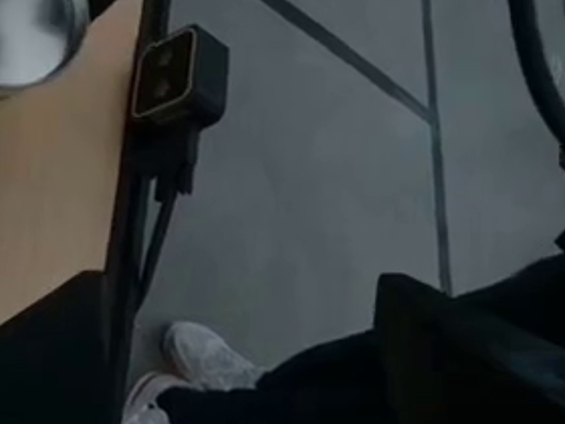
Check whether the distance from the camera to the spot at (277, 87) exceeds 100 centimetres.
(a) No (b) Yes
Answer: b
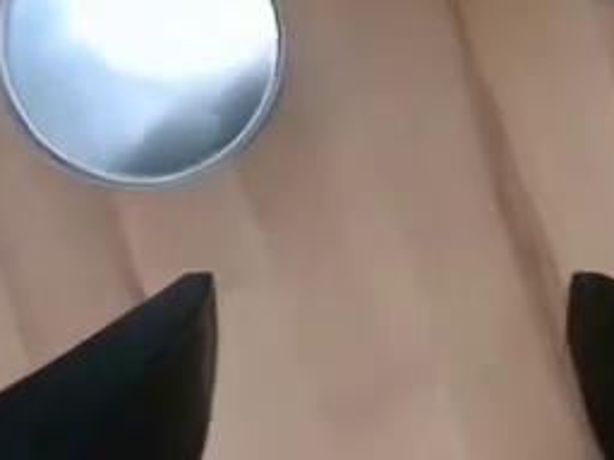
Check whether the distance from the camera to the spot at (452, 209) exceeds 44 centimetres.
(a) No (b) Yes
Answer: a
